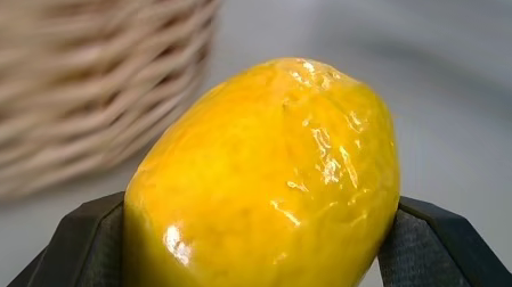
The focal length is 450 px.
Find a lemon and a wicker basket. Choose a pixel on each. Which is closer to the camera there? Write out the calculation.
Lemon: pixel (262, 201), depth ≈ 7.3 cm
Wicker basket: pixel (30, 35), depth ≈ 11.2 cm
Compare the depths: 7.3 < 11.2
Closer to the camera: lemon
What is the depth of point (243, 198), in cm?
7.4
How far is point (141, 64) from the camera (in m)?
0.147
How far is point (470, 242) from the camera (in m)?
0.073
